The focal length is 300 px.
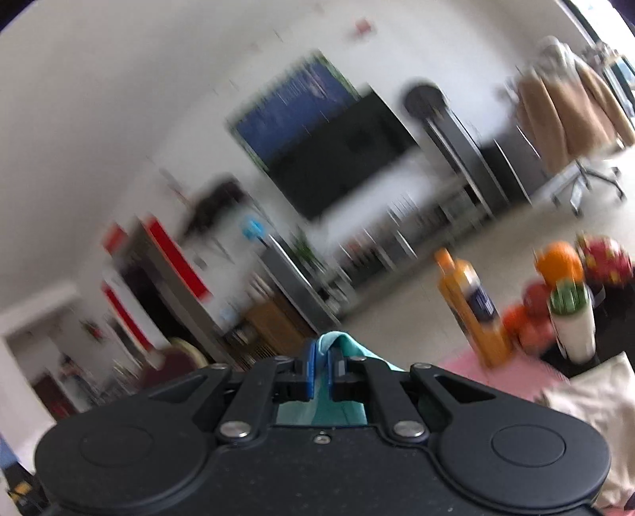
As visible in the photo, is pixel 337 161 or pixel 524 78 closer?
pixel 524 78

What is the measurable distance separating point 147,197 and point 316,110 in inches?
79.96

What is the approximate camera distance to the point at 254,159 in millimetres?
2536

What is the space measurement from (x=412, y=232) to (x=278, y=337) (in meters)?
1.513

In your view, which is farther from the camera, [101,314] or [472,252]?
[101,314]

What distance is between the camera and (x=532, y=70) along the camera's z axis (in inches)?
38.45

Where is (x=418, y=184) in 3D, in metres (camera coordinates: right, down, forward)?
(0.813, -0.783, 2.396)

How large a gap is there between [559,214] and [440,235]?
39.77 inches

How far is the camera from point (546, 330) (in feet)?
1.574

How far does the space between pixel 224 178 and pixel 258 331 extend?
1.460 metres

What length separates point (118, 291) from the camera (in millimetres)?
3129

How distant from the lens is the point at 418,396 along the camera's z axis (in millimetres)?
79

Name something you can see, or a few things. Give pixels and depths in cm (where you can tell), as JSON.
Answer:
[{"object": "rack", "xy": [465, 202], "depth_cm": 224.9}, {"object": "white pot", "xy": [572, 318], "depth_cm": 37.6}, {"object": "beige cloth", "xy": [591, 405]}, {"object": "orange bottle", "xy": [472, 306], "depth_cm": 53.3}]

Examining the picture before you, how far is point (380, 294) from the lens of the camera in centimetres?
262.6

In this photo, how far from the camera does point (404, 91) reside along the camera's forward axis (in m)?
2.176

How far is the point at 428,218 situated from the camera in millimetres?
2455

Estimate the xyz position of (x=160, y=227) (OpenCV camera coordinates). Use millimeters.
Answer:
(-1782, -524, 2857)
